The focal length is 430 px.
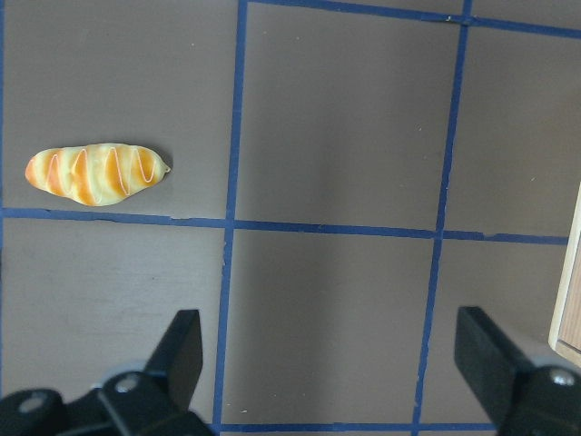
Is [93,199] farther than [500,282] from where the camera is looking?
No

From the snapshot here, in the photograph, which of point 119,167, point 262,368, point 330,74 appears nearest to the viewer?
point 119,167

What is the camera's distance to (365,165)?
475mm

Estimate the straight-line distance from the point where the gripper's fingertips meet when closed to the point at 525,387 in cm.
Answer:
7.1

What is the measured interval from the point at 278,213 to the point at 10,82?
0.999 feet

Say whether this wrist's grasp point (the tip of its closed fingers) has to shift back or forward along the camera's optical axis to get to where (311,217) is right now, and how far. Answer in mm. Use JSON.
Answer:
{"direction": "forward", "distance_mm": 318}

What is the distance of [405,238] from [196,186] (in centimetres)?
24.3

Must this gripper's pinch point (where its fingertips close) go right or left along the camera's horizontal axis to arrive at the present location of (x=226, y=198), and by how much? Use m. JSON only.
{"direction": "left", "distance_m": 0.090}

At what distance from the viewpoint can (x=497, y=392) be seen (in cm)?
11.5

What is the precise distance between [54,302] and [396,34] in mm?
472

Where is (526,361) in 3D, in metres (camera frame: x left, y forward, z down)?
(-0.060, 0.111, 0.038)

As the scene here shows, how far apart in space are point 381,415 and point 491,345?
17.73 inches

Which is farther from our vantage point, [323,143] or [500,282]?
[500,282]

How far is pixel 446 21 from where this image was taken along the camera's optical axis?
0.463 m

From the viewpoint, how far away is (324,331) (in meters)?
0.495

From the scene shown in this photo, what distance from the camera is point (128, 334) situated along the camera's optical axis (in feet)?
1.552

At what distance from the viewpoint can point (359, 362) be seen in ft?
1.655

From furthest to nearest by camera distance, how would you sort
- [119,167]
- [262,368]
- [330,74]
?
1. [262,368]
2. [330,74]
3. [119,167]

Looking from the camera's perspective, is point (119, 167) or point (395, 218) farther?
point (395, 218)

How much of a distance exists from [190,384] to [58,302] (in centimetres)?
40.6

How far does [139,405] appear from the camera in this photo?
91 mm

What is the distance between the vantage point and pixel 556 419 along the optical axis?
81 mm

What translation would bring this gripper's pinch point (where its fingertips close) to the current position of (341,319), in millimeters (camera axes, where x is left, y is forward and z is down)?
(-40, 336, 81)

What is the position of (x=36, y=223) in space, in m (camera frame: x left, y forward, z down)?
(0.277, 0.449, 0.008)

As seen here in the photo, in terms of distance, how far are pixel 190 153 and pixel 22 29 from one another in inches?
8.04

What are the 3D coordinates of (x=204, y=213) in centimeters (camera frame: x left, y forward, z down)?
(10.2, 46.4, -0.4)

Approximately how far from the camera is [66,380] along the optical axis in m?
0.472
